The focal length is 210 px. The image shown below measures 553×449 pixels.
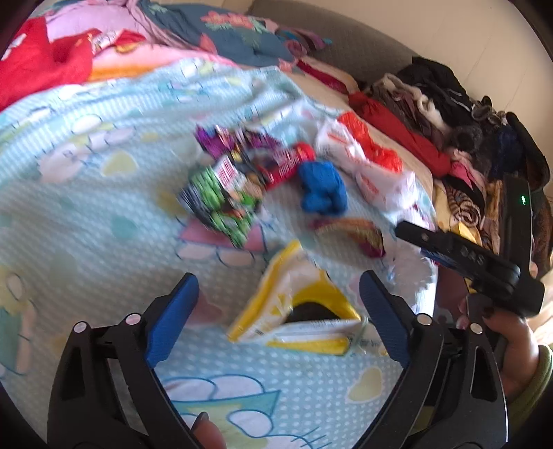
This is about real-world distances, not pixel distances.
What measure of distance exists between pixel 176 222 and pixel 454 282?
40.0cm

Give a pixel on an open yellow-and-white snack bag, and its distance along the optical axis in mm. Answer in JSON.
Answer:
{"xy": [294, 311], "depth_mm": 106}

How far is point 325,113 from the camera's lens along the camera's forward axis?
42.6cm

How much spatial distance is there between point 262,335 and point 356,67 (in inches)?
65.92

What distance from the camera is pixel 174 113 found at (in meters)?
0.219

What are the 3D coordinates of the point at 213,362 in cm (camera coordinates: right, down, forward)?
(-3.4, 7.6, 9.0)

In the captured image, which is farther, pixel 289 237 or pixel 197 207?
pixel 289 237

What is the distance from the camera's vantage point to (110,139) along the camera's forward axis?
152 mm

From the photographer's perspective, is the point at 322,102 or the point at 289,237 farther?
the point at 322,102

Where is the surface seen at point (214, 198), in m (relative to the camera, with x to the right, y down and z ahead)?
(-0.039, -0.014, 0.130)

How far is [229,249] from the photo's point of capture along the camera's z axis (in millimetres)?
137

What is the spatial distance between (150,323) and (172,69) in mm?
365

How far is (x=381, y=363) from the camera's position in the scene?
12.1 cm

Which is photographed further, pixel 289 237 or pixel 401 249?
pixel 401 249

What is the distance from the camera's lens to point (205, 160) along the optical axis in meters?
0.167

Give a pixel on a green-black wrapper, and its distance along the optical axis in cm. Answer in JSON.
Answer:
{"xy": [221, 204], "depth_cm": 13.4}

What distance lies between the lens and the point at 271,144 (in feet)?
0.652

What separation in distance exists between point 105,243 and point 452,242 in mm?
248

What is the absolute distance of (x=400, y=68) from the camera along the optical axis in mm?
1010
